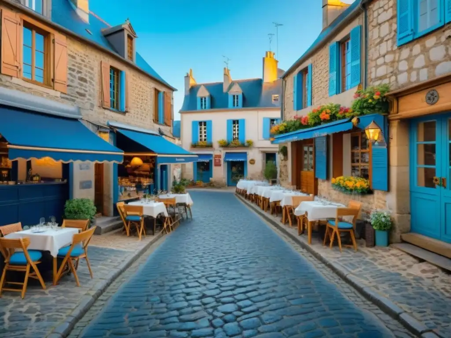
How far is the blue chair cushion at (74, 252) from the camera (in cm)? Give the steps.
Edge pixels: (57, 255), (84, 250)
Real size ≈ 39.7 cm
Size in pixels = sqrt((84 - 57)^2 + (255 - 250)^2) = 27 px
Focal length ≈ 320 px
Depth = focal length * real size / size in pixels = 320 * 39.7 / 27 = 470.5 cm
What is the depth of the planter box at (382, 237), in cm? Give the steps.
Edge pixels: (381, 230), (381, 246)
Real size ≈ 32.9 cm
Size in pixels = 246 - 230 = 16 px
Depth = focal length * real size / size in pixels = 320 * 32.9 / 16 = 658.0 cm
